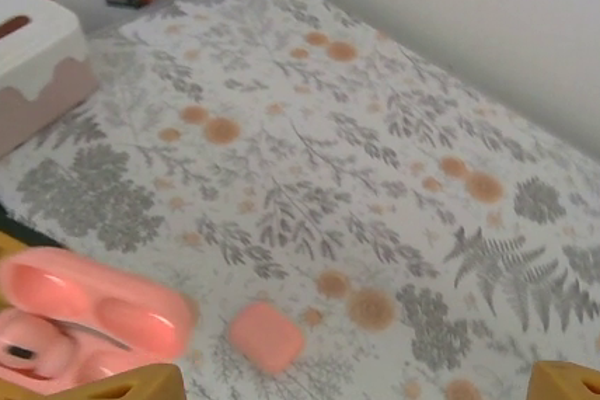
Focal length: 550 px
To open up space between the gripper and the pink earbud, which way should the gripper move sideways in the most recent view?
Right.
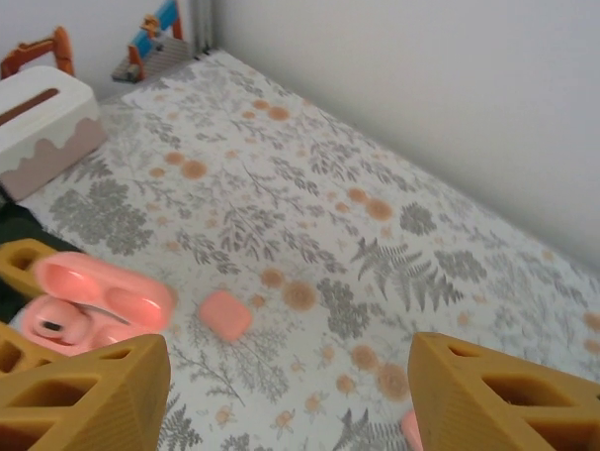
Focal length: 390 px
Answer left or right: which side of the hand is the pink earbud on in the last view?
Left.
